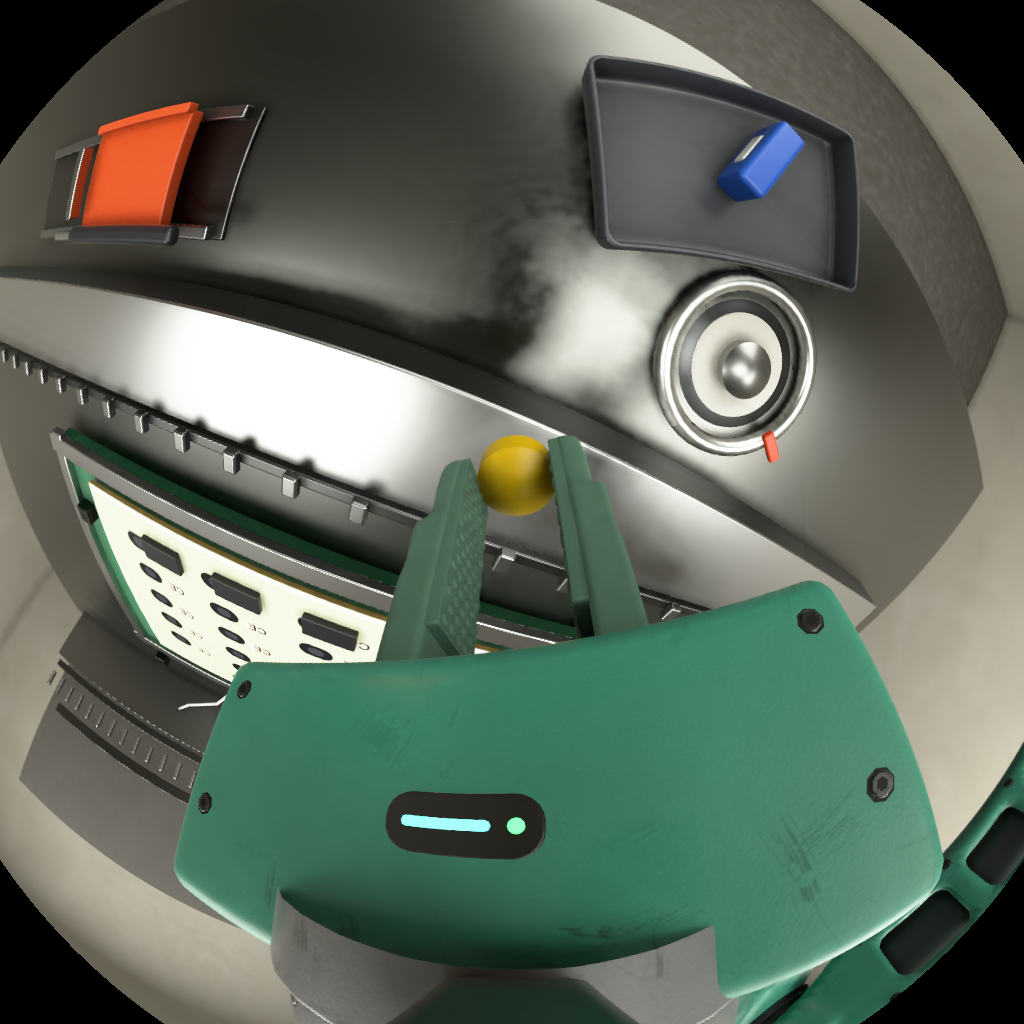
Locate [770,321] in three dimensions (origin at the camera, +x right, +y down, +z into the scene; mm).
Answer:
(174, -128, 186)

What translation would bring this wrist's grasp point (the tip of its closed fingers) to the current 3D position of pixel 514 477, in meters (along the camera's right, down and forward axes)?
(-0.001, 0.011, -0.022)

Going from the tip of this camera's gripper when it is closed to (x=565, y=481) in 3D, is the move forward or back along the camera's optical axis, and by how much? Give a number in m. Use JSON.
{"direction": "back", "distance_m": 0.043}

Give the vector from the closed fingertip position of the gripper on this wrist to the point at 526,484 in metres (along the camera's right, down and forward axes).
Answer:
(0.003, 0.013, -0.021)

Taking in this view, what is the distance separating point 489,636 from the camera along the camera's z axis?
325 mm

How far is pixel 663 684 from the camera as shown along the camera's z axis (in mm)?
39

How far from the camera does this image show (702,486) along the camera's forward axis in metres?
0.241

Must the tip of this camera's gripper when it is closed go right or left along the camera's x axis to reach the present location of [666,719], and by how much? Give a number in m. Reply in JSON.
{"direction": "right", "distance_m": 0.016}

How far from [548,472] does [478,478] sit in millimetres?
24

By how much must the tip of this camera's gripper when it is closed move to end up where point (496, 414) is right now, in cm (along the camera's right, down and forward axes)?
(-0.9, -2.8, 4.1)

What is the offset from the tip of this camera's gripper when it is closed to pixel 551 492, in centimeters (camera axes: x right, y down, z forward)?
(1.2, 1.5, -1.4)

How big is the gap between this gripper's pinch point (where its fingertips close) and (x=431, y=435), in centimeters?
6.8

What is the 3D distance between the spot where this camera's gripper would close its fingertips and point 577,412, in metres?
0.106

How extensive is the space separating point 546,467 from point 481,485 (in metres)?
0.023

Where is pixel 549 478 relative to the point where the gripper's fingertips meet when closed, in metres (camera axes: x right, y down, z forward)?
(0.011, 0.011, -0.018)

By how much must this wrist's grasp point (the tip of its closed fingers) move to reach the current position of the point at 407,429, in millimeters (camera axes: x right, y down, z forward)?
(-57, -22, 46)

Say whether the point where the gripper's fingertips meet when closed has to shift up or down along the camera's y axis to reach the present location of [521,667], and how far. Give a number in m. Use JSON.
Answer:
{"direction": "down", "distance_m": 0.043}

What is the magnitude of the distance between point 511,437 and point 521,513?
0.090ft

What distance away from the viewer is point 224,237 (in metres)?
0.148

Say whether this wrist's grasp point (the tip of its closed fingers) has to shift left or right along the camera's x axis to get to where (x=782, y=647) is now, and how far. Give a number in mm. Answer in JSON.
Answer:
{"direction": "right", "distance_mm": 33}
